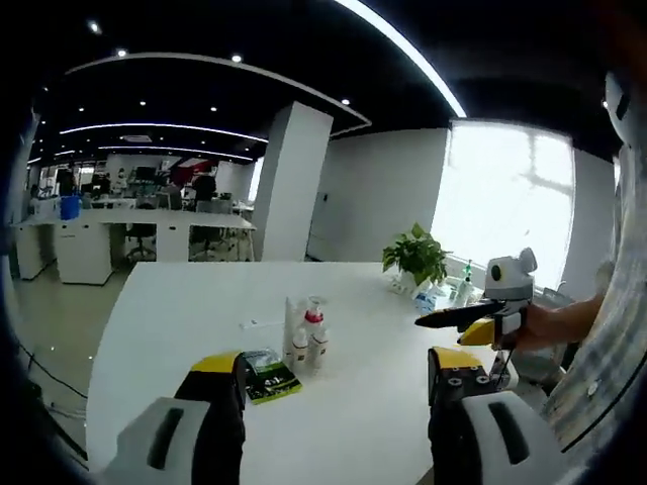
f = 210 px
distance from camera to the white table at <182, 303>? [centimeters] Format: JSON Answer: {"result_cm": 56.6}
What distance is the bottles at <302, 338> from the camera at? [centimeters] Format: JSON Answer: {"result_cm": 42.4}
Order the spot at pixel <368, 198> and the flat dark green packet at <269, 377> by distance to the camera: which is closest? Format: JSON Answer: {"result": "flat dark green packet at <269, 377>"}
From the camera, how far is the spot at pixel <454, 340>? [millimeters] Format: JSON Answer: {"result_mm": 687}
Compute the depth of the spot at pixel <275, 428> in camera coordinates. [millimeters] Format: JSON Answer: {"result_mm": 274}
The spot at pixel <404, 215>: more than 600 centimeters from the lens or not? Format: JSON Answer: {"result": false}
